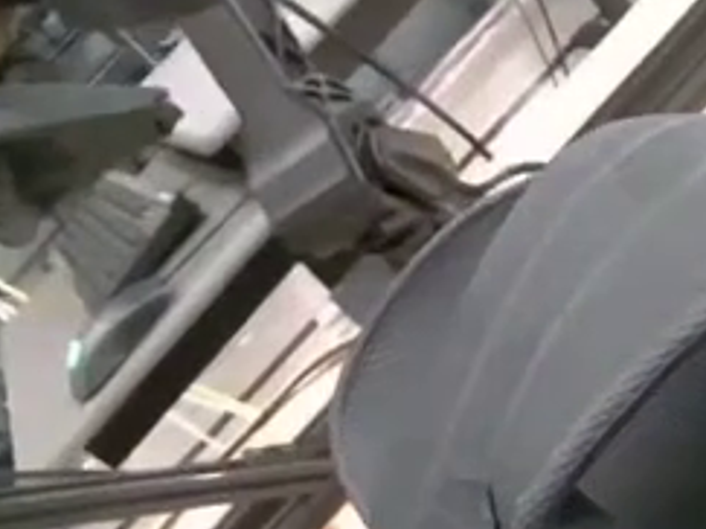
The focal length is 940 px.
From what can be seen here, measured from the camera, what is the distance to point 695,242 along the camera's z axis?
0.096 metres

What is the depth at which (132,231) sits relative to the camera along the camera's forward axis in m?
1.048

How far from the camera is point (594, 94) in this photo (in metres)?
0.683

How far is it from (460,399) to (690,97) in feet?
1.751

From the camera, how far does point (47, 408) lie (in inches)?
37.69

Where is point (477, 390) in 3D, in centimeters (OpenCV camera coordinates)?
(1.5, 1.5, 11.3)

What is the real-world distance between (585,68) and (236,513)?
1.379 feet

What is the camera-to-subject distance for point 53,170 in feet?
0.858

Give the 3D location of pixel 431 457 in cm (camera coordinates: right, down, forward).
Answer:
(1.0, 2.4, 11.7)

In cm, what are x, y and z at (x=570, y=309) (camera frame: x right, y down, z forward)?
(2.5, 0.5, 10.6)

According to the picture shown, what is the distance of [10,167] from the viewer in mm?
257

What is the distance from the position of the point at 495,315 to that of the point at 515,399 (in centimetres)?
2.1

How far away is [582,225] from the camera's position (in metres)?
0.120

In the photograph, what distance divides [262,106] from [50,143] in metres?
0.274

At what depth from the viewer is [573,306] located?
0.349 feet

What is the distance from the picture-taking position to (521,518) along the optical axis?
8.9cm

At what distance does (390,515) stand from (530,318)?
0.102 ft
